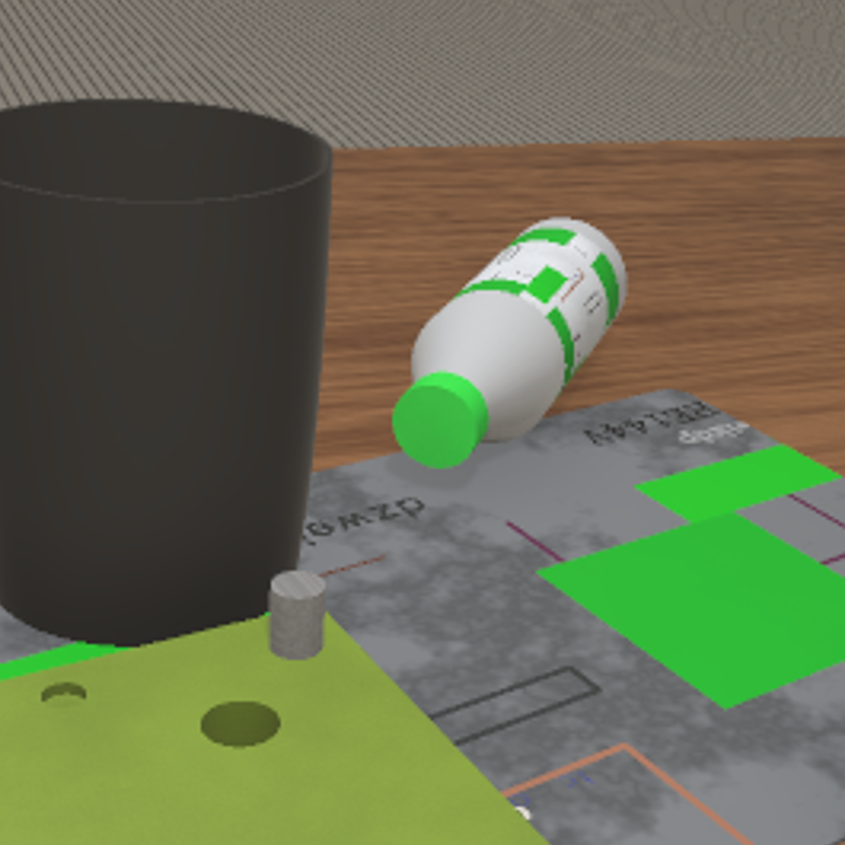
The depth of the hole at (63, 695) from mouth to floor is 0.003 meters.
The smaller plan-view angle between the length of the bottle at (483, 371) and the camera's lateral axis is 70°.
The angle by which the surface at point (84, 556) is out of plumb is 5°.
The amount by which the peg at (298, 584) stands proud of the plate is 0.018 meters.
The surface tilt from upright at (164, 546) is 4°.
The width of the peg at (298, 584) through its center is 0.014 meters.
